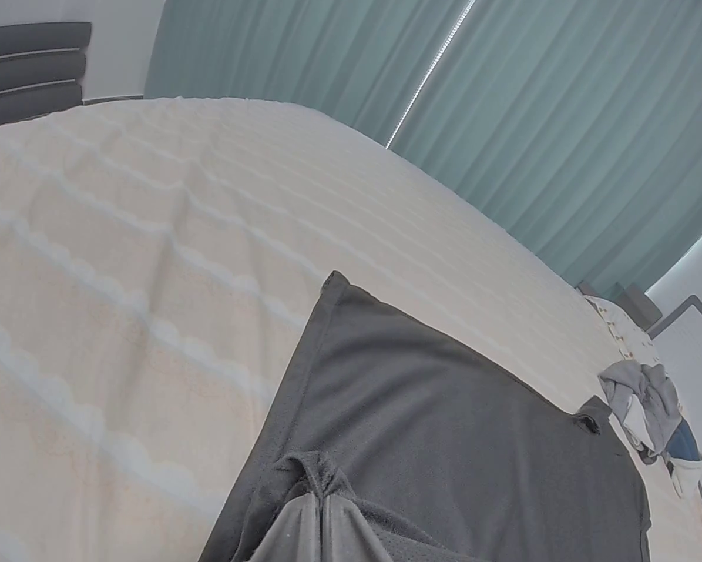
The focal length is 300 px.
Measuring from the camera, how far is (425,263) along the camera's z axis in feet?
1.538

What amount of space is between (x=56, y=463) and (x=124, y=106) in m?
0.567

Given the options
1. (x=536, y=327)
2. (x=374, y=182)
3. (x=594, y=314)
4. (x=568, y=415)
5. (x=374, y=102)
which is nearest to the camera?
(x=568, y=415)

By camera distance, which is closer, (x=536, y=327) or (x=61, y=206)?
(x=61, y=206)

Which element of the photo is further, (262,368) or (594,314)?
(594,314)

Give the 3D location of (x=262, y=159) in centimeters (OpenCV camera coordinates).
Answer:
(-14.0, -20.4, 48.7)

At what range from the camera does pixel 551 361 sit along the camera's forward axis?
46.9 centimetres

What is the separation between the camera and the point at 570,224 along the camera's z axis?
1474 millimetres

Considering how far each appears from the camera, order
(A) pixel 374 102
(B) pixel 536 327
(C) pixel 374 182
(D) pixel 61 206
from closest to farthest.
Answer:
(D) pixel 61 206 → (B) pixel 536 327 → (C) pixel 374 182 → (A) pixel 374 102

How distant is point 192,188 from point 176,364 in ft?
0.773

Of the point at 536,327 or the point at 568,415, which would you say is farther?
the point at 536,327

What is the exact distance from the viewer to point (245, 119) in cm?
65.4

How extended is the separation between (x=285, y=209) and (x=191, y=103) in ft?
1.440

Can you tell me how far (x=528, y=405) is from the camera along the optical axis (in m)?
0.318

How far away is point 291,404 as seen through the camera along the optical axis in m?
0.178

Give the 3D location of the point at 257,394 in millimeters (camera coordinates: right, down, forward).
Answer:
(-58, 70, 174)

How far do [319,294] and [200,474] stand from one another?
188 mm

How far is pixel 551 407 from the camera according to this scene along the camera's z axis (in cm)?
34.6

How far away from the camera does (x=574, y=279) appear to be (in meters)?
1.610

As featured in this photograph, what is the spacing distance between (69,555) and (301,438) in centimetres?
13.7

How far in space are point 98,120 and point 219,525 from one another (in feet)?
1.740

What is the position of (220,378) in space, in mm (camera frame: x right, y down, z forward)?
(-80, 58, 170)

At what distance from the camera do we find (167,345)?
0.551 ft
